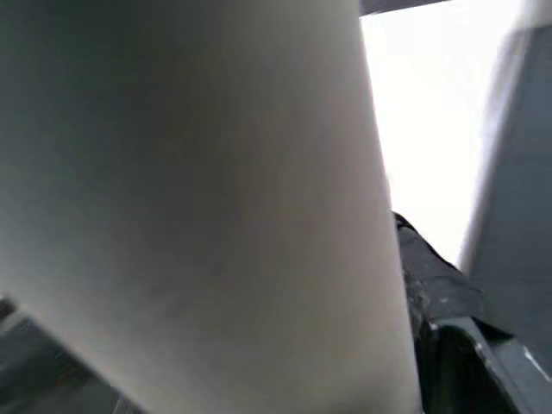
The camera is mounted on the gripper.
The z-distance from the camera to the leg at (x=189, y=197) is 0.046 m.
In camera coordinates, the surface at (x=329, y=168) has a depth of 0.052 m.
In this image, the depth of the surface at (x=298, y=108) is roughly 0.048 m.
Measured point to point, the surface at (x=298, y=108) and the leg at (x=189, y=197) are 0.019 m apart.
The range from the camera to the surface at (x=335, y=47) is 0.049 m.
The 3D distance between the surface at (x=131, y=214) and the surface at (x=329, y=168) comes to 0.029 m.
